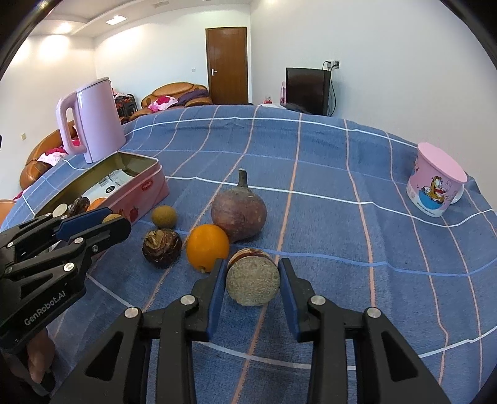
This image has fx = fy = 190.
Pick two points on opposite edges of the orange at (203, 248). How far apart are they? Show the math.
True span ≈ 3.8 cm
Endpoints: (188, 261), (224, 231)
Span in pixels = √((224 − 188)² + (261 − 231)²) = 47 px
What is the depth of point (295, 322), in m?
0.067
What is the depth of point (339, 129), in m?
0.293
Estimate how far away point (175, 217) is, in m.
0.187
